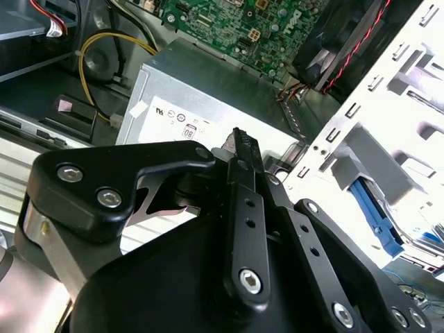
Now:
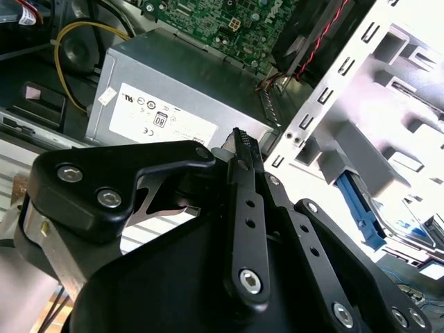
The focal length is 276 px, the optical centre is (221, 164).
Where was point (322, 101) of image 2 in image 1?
[349, 116]
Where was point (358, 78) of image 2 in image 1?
hidden
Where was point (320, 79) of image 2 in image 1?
[348, 95]
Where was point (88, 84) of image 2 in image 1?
[107, 92]
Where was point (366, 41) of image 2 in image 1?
[395, 59]
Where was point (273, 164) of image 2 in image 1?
[298, 175]
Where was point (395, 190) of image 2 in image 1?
[413, 198]
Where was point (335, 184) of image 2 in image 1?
[349, 190]
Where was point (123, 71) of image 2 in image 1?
[155, 85]
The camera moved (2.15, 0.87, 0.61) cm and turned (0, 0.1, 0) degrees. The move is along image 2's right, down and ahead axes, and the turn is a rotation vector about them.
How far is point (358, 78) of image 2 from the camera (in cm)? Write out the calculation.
In image 1: hidden, so can't triangulate
Estimated depth ≈ 34.0 cm
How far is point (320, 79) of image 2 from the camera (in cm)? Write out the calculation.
In image 1: (348, 95)
Lens distortion: small
With the camera's turn undone = (348, 95) rotated by (0, -0.1, 0) degrees = (347, 95)
Disparity in x = 347 - 320 = 27 px
Pixels from centre = 347 - 221 = 126 px
Depth = (focal length · move right - pixels from centre · move ahead) / disparity = (276 · 2.15 - 126 · 0.61) / 27 = (593.4 - 76.86) / 27 = 516.54 / 27 = 19.1 cm
